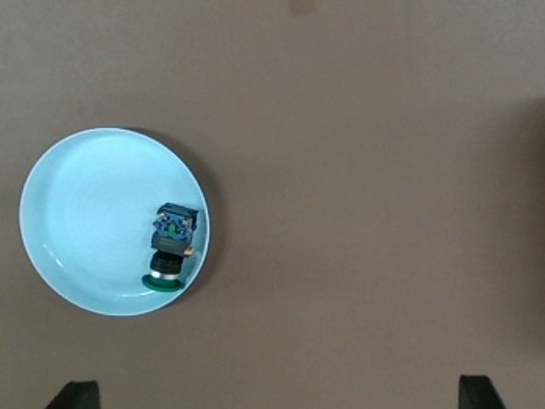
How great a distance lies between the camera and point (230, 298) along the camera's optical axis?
0.612 m

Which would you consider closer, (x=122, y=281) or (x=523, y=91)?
(x=523, y=91)

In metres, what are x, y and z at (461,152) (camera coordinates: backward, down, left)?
(-0.547, -0.049, -0.175)

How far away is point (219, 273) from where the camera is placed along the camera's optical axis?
608 mm

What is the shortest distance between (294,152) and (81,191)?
21.2cm

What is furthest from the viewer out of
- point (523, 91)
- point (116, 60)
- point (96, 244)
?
point (96, 244)

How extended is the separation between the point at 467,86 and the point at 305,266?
0.229m

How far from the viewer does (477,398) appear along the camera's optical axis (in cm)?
13.4

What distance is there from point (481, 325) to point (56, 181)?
436mm

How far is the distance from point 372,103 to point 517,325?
0.843ft

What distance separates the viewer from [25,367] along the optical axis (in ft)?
2.170

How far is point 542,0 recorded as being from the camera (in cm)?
50.6

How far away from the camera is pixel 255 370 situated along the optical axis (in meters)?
0.626

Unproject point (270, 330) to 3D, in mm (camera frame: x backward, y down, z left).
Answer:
(-614, 124, 0)

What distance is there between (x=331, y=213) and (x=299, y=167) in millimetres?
53

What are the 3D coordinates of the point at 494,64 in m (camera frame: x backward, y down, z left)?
(-0.525, -0.126, -0.200)

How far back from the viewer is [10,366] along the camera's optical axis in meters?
0.664

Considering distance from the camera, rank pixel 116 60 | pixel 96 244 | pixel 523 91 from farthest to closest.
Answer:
pixel 96 244 → pixel 116 60 → pixel 523 91

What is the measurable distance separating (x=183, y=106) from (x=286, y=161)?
0.110m

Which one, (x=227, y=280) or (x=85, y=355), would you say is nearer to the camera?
(x=227, y=280)

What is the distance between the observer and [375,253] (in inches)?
22.86

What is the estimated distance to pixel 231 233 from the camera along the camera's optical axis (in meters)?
0.596

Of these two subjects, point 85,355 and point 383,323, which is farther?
point 85,355
